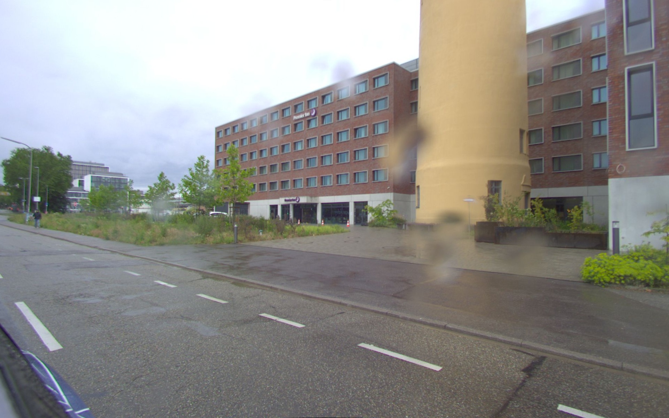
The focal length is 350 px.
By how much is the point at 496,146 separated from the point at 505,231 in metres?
12.0

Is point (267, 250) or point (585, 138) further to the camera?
point (585, 138)

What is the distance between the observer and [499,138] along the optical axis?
25534mm

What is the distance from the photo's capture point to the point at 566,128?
136 ft

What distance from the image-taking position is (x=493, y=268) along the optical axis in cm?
959

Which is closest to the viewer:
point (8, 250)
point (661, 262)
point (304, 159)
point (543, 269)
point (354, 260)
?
point (661, 262)

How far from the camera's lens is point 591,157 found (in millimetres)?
32676

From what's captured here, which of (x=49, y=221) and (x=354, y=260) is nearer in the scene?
(x=354, y=260)

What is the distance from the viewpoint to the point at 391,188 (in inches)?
1710

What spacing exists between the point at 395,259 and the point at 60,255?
420 inches

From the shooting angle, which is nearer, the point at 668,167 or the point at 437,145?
the point at 668,167

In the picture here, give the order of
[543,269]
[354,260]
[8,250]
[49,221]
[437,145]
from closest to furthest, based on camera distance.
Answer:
[543,269], [354,260], [8,250], [437,145], [49,221]

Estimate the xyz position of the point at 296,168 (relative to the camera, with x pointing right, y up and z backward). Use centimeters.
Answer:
(-528, 627, -5632)

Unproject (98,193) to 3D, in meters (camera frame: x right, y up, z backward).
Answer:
(-38.21, 2.31, -57.44)

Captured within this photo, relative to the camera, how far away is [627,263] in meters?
7.64

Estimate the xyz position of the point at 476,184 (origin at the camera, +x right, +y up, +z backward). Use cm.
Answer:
(1078, 170, -2556)

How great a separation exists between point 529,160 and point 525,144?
1.25 metres

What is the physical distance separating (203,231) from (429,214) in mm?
17556

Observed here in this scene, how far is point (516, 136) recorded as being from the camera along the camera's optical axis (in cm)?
2600

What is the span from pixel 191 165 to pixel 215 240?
14416 millimetres

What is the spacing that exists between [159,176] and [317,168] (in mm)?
23094

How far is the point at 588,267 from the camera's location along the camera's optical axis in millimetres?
9034

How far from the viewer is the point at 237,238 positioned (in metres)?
18.1
